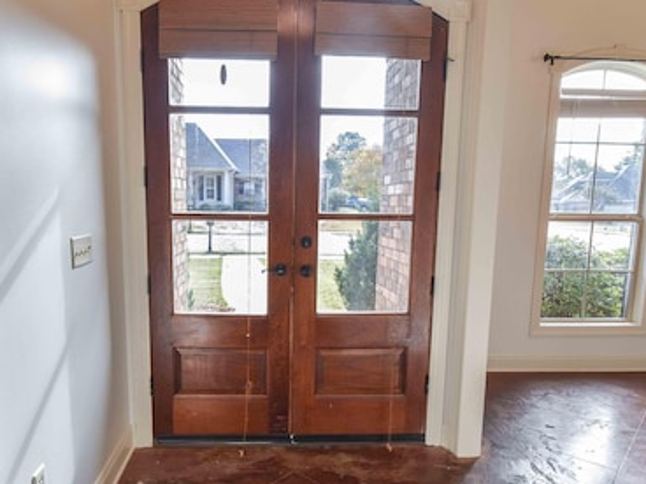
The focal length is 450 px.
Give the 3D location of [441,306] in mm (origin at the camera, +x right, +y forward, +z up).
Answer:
(606, 2457, -340)

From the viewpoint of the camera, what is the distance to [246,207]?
2290mm

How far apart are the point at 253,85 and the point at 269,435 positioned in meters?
1.85

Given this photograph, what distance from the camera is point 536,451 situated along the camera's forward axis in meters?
2.55

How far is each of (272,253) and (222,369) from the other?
684mm

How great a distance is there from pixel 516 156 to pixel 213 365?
2582 mm

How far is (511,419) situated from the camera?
9.42ft

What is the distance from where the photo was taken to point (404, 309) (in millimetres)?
2462

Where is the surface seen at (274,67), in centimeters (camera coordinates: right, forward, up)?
(-25, 223, 86)

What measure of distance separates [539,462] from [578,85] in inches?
103

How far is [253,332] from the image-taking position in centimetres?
236

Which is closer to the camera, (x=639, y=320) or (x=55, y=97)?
(x=55, y=97)

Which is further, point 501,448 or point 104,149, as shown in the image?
point 501,448

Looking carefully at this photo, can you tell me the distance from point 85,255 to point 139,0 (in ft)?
4.10

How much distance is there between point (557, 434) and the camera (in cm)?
276

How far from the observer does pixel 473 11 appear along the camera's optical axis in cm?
227

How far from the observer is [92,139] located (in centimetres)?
182

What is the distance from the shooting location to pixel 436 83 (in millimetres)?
2325

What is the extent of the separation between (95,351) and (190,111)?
1.22 meters

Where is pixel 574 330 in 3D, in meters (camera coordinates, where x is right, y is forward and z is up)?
(1.90, 3.67, -0.68)

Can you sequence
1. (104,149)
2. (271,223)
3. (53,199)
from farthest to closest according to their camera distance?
(271,223), (104,149), (53,199)

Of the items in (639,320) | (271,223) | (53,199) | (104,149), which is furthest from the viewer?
(639,320)
